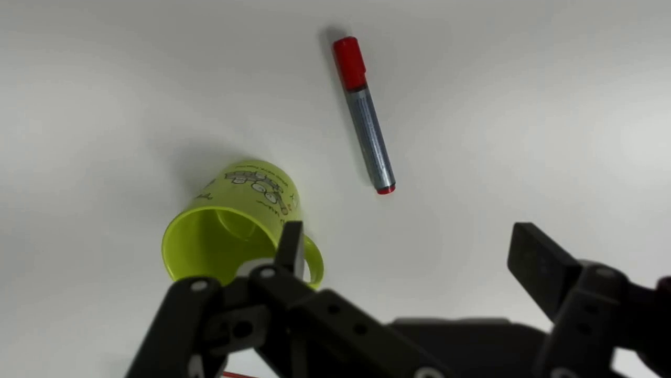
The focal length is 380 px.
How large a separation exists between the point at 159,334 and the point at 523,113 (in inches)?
12.07

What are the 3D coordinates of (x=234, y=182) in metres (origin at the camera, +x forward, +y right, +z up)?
(0.286, -0.076, 0.006)

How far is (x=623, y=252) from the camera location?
35.2 centimetres

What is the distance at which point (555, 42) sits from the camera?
0.29 meters

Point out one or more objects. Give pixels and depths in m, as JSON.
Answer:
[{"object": "upright yellow-green mug", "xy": [257, 201], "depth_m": 0.270}]

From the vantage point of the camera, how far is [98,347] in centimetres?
44.5

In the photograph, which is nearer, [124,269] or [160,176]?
[160,176]

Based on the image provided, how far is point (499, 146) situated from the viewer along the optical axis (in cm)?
32.1

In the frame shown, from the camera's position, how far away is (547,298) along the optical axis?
13.4 cm

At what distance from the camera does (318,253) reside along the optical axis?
1.104 ft

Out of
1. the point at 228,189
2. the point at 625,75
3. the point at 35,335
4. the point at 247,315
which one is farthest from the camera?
the point at 35,335

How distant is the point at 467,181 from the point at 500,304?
139mm

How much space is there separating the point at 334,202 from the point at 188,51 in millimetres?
174

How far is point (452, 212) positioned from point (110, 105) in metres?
0.31

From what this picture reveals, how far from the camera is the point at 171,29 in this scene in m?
0.30

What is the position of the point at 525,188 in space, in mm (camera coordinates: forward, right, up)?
(333, 162, 2)

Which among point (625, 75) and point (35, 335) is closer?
point (625, 75)

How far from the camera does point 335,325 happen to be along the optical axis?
0.09 meters
